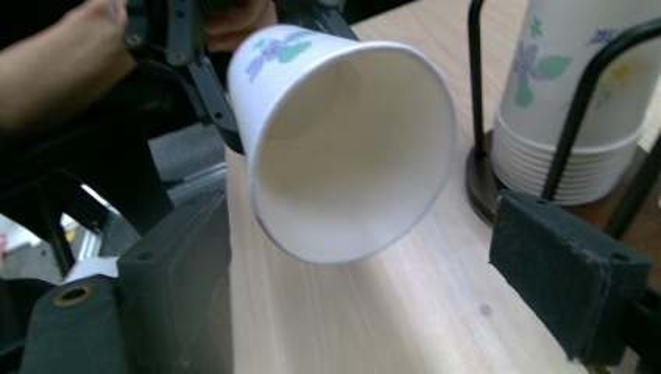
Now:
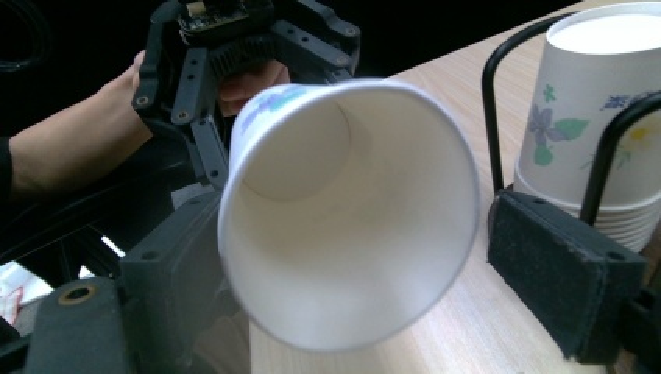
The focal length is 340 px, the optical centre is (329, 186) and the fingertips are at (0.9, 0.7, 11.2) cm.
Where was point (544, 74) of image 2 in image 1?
[534, 6]
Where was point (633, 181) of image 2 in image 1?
[609, 122]
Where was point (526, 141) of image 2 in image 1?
[508, 83]
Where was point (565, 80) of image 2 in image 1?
[554, 12]
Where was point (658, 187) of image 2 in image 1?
[633, 129]
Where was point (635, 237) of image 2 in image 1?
[605, 180]
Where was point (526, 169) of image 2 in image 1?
[506, 111]
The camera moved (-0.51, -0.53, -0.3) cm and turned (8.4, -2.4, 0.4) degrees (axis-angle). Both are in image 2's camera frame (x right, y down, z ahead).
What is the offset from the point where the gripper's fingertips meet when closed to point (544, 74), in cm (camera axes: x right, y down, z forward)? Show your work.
Same point in image 1: (534, 6)
Lens distortion: small
Corrected for the turn = (534, 6) rotated by (-8.4, 2.4, -0.4) degrees = (539, 61)
Parallax in y = 61 - 74 = -13 px
Pixels from centre = 61 - 186 = -125 px
Depth = (focal length * move down - pixels from centre * move ahead) / parallax = (340 * (-0.53) - (-125) * (-0.3)) / (-13) = (-180.2 - 37.5) / (-13) = -217.7 / (-13) = 16.7 cm
Right of the camera: about 10.7 cm
Down from the camera: about -5.6 cm
Offset = (right, down, depth) - fingertips = (10.7, -5.6, 16.7) - (0.9, 0.7, 11.2) = (9.8, -6.3, 5.5) cm
Between the fingers? no
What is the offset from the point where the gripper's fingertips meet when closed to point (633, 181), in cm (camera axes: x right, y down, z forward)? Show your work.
Same point in image 1: (609, 122)
Lens distortion: small
Corrected for the turn = (609, 122) rotated by (-8.4, 2.4, -0.4) degrees = (628, 169)
Parallax in y = 169 - 181 = -12 px
Pixels from centre = 169 - 186 = -17 px
Depth = (focal length * move down - pixels from centre * move ahead) / parallax = (340 * (-0.53) - (-17) * (-0.3)) / (-12) = (-180.2 - 5.1) / (-12) = -185.3 / (-12) = 15.4 cm
Right of the camera = (x - centre x) * depth / focal length = (633 - 329) * 15.4 / 340 = 13.8 cm
Down from the camera = (y - centre y) * depth / focal length = (181 - 186) * 15.4 / 340 = -0.2 cm
Offset = (right, down, depth) - fingertips = (13.8, -0.2, 15.4) - (0.9, 0.7, 11.2) = (12.9, -0.9, 4.2) cm
Between the fingers? no
